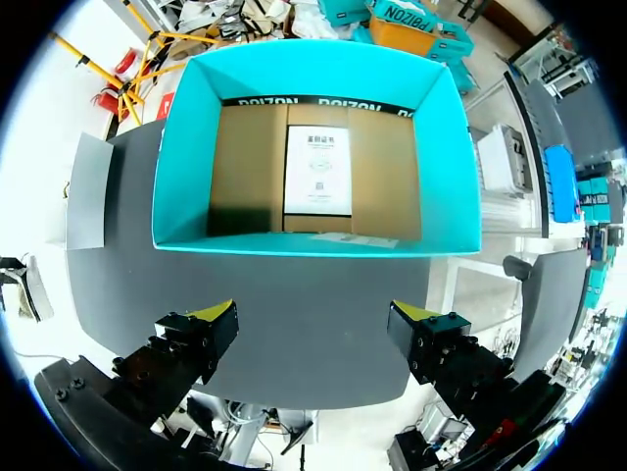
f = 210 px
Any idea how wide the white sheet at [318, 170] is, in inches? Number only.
4.4
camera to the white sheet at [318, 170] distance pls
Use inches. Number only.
13.6
